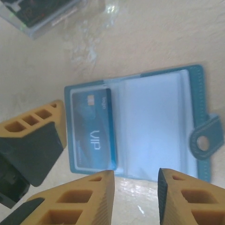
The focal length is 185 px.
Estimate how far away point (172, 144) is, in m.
0.164
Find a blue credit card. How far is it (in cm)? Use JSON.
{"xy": [93, 129], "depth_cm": 20.3}
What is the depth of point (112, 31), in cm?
20.0
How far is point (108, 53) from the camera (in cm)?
20.2
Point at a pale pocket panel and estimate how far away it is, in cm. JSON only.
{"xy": [151, 122], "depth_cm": 17.3}
